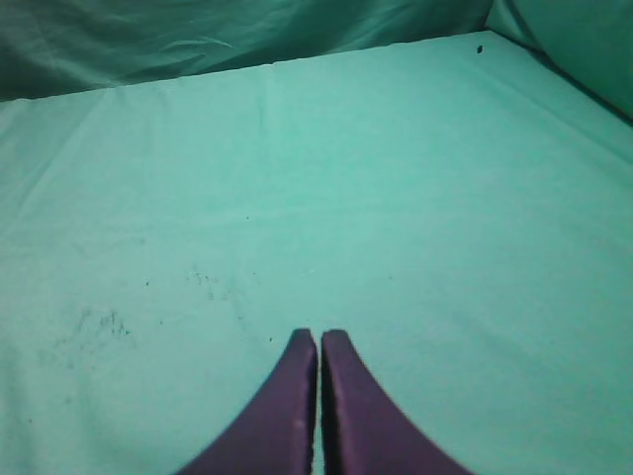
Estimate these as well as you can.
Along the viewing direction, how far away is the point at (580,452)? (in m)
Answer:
0.221 m
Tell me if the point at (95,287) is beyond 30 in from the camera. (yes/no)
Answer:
No
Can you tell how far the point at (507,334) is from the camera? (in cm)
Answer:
27.5 cm
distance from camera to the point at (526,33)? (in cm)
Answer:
57.8 cm
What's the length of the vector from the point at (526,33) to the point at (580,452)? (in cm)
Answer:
50.0 cm
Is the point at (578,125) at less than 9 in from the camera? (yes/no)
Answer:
No
